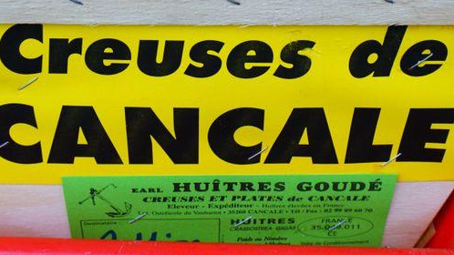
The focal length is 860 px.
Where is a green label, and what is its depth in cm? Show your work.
Position in the image: (232, 208)
Edges: (67, 208), (387, 208)
Apparent size = 387 - 67 = 320 px
Real size ≈ 17.2 cm
Depth = focal length × real size / apparent size = 860 × 17.2 / 320 = 46.2 cm
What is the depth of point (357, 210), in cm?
47.0
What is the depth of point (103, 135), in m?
0.428
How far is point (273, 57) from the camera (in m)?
0.405
